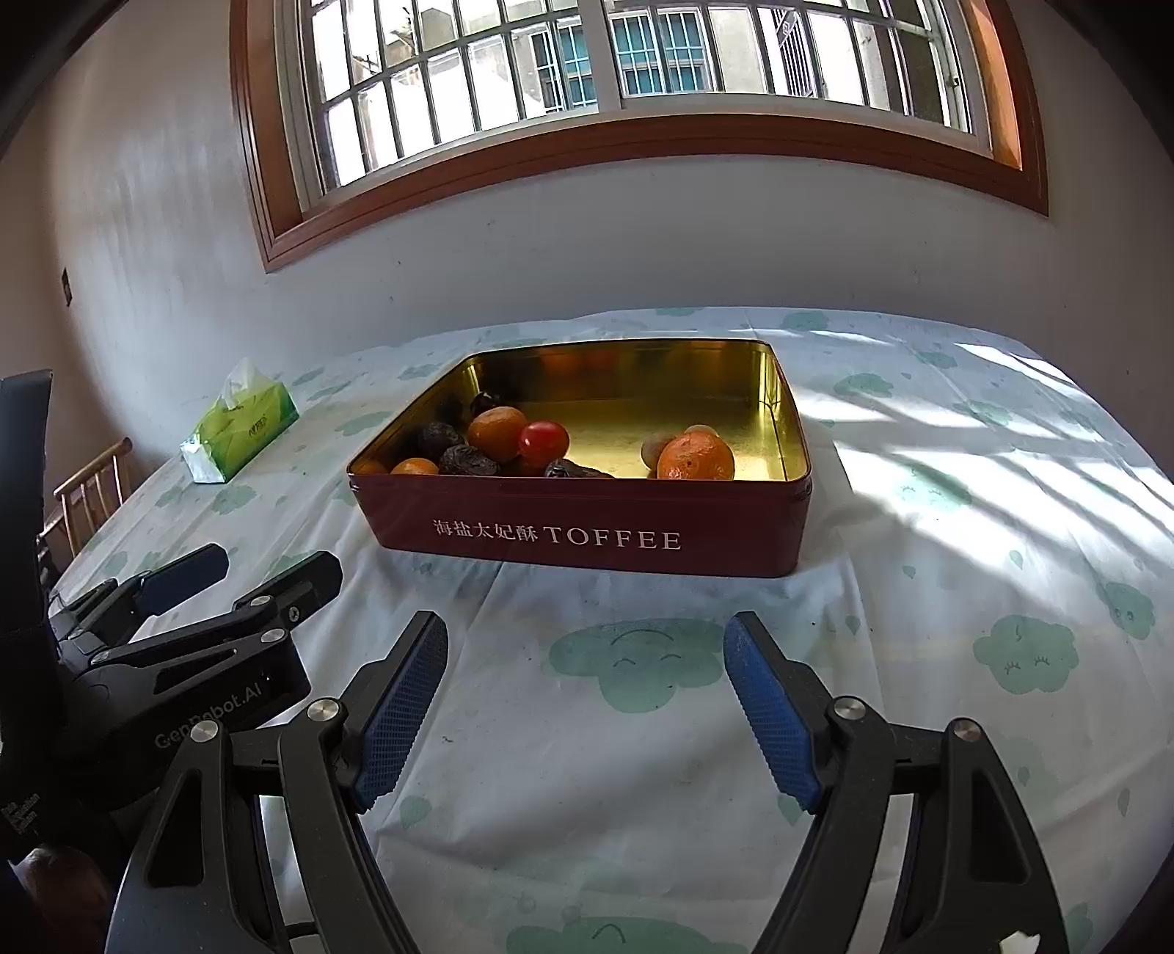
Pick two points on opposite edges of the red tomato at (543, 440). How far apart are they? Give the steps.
True size: about 3.1 cm
Opposite edges: (520, 454), (565, 429)
Size in the image = sqrt((565 - 520)^2 + (454 - 429)^2) = 51 px
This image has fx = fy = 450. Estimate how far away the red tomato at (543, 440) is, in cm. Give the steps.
Distance from the camera = focal length * true size / size in the image = 450 * 3.1 / 51 = 27.4 cm
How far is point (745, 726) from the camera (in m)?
0.14
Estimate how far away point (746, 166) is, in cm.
48.6
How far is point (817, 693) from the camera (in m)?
0.08
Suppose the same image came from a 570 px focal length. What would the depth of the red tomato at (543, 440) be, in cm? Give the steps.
Distance from the camera = focal length * true size / size in the image = 570 * 3.1 / 51 = 34.6 cm
